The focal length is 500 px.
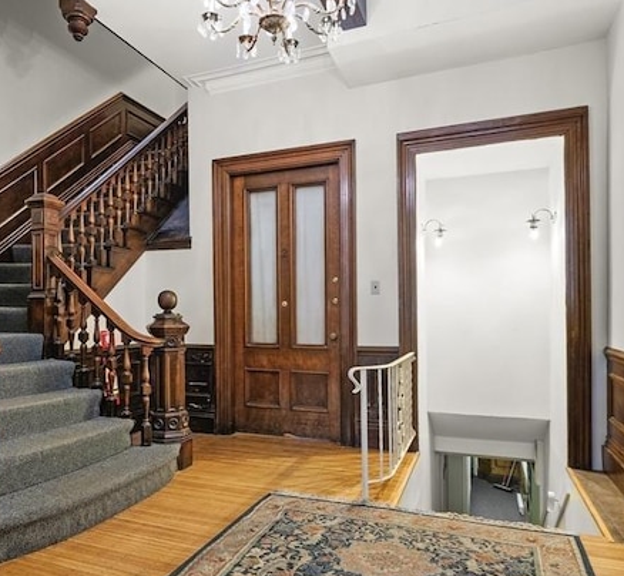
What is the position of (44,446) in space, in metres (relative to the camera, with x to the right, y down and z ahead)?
(-1.39, 0.83, 2.55)

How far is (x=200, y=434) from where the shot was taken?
4.42m

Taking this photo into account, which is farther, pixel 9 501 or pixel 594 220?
pixel 594 220

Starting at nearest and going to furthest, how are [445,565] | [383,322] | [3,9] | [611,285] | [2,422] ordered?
[445,565], [2,422], [611,285], [383,322], [3,9]

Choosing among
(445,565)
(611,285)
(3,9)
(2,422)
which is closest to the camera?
(445,565)

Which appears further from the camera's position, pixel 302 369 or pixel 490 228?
pixel 490 228

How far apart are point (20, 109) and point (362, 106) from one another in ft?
11.3

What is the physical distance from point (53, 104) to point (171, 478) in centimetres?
428

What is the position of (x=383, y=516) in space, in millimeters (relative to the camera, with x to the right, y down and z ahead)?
(376, 1200, 2574)

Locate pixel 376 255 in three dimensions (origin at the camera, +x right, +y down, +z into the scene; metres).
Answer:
(0.52, -0.25, 4.00)

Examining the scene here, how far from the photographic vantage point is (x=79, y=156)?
18.0 ft

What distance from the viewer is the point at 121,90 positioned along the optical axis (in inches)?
245

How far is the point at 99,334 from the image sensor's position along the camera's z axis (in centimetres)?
346

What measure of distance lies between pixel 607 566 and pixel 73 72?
635 cm

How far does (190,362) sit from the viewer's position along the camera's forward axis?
454 cm

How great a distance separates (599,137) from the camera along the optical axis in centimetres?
345

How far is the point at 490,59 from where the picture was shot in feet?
12.2

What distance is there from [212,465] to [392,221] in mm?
2273

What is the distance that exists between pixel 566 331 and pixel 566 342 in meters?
0.08

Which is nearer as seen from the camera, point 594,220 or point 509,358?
point 594,220

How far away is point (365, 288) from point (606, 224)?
172cm

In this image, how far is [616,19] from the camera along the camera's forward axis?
3.19 m

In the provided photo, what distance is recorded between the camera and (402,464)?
355 centimetres
